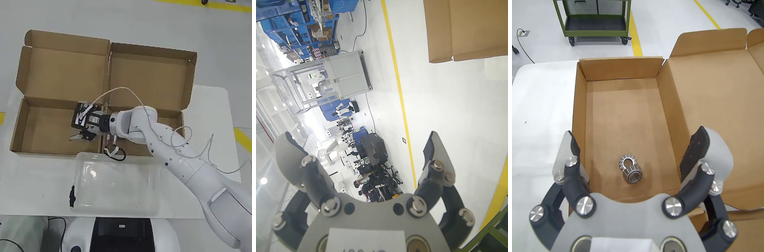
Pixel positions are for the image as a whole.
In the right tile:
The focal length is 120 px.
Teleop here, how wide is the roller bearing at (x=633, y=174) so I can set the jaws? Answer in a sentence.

Side to side, the width of the roller bearing at (x=633, y=174) is about 3.6 cm.

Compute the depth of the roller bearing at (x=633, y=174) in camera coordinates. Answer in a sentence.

The range from the camera to the roller bearing at (x=633, y=174) is 22.2 cm.

